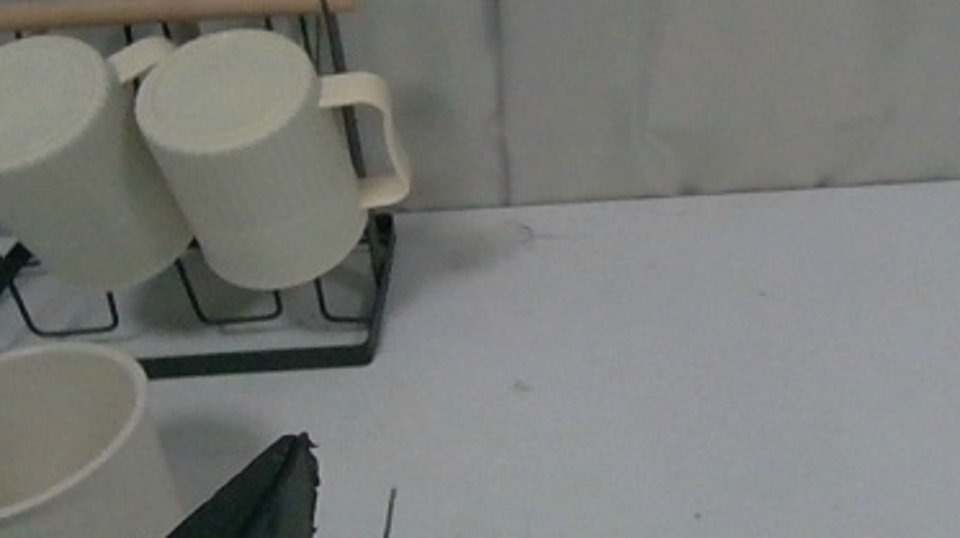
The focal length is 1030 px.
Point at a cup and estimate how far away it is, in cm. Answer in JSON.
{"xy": [238, 114], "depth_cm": 42.3}
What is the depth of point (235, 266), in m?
0.474
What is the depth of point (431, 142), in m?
0.619
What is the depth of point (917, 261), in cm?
59.4
